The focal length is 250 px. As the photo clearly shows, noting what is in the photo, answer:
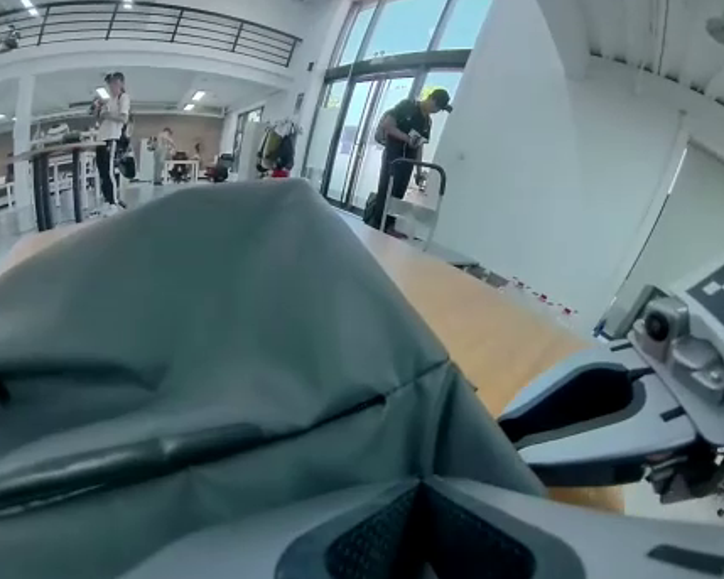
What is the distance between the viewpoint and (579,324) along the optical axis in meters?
1.90

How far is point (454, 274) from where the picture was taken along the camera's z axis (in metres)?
0.64

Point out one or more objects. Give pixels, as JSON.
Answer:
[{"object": "fabric", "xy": [184, 319]}]

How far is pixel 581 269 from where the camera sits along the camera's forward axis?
6.213ft

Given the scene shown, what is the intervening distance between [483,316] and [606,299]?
2386 millimetres

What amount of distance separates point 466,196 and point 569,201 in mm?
1117

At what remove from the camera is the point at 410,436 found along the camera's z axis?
0.10m

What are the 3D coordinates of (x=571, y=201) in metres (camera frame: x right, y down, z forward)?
(1.899, -0.949, 1.926)

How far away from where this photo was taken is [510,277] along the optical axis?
243.9 centimetres

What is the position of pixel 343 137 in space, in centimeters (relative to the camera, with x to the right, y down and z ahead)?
(-40.9, -276.3, 456.1)

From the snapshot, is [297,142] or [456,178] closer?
[456,178]

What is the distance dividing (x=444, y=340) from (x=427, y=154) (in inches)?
136.79

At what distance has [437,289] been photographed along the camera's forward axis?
1.653 ft

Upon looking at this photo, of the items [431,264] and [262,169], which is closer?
[431,264]

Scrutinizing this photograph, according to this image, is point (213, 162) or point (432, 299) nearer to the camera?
point (432, 299)

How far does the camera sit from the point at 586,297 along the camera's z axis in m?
1.86

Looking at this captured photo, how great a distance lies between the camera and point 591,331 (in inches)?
71.65

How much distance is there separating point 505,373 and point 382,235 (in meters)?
0.65
